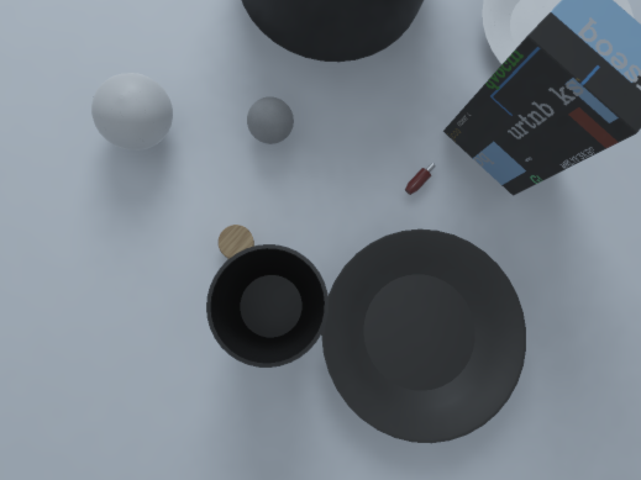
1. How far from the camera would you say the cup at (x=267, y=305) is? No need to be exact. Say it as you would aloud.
Four hundred seventy-one millimetres
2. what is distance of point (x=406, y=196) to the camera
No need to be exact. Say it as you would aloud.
Four hundred ninety-seven millimetres
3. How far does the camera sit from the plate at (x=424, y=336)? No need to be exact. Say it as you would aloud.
Four hundred seventy-seven millimetres
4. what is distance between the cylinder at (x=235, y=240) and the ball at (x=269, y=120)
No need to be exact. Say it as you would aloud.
One hundred nine millimetres
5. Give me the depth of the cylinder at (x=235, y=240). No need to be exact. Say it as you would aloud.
Four hundred sixty millimetres
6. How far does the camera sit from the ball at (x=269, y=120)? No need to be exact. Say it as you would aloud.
Four hundred fifty-five millimetres
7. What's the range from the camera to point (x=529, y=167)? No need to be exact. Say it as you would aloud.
Four hundred forty-four millimetres
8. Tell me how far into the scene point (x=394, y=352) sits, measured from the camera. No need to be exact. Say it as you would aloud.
Four hundred seventy-three millimetres
